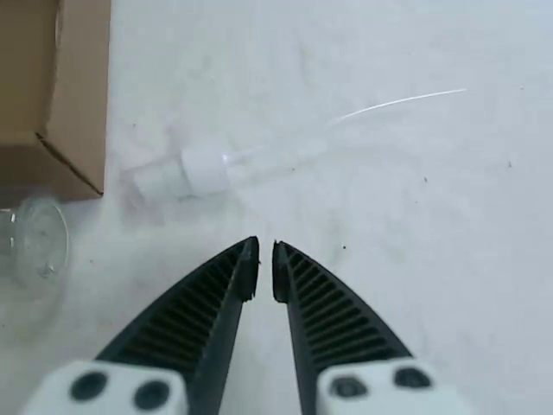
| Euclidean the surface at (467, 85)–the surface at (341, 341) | 19 centimetres |
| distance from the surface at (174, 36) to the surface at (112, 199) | 10 centimetres |
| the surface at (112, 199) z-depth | 19 centimetres |
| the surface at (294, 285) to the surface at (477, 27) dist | 21 centimetres |
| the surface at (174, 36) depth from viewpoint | 22 centimetres |
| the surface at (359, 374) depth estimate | 8 centimetres |
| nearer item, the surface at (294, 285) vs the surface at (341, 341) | the surface at (341, 341) |
